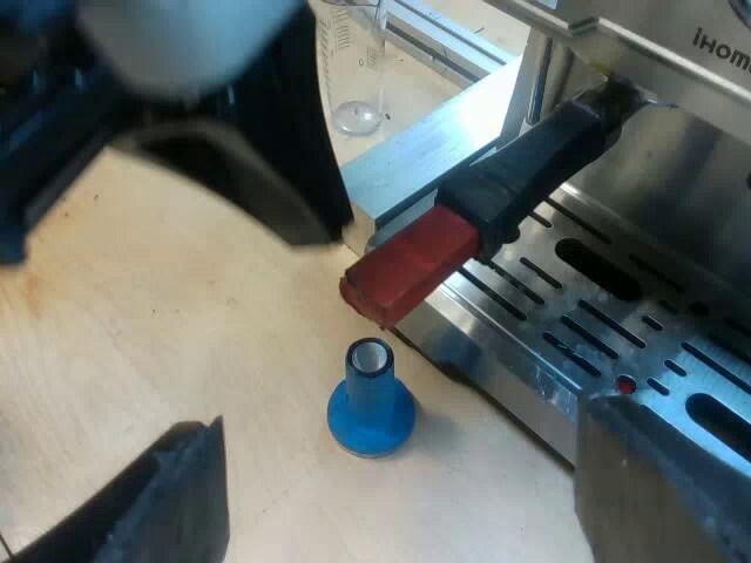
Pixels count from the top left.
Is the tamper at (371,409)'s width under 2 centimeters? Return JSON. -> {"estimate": false}
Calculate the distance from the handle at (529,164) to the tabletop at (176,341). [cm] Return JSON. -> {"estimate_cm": 27.4}
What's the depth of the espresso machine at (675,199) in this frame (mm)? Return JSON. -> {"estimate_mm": 401}
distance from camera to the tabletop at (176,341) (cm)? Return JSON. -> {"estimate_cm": 45.0}
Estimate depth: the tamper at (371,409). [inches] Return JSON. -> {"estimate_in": 15.0}
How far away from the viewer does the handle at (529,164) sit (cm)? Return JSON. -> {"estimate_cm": 26.1}
